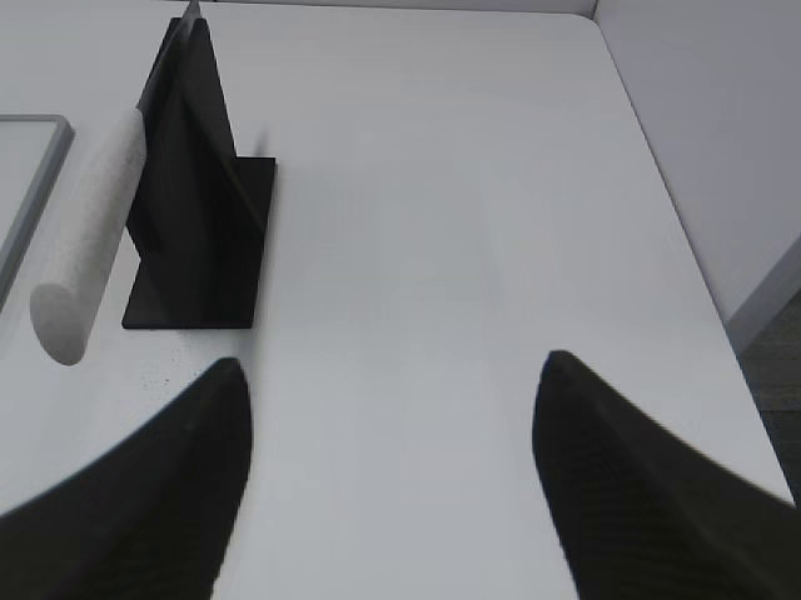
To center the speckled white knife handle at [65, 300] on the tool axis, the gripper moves 120 millimetres to the left and 29 millimetres down.
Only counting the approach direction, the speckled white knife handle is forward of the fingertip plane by 107 millimetres.
